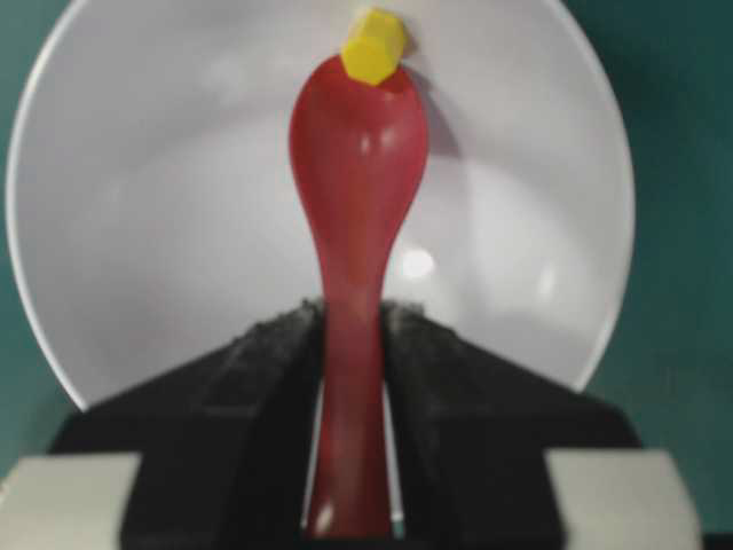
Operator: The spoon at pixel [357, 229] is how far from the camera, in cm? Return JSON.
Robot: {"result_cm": 17.2}
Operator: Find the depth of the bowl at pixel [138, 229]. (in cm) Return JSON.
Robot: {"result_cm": 21.4}
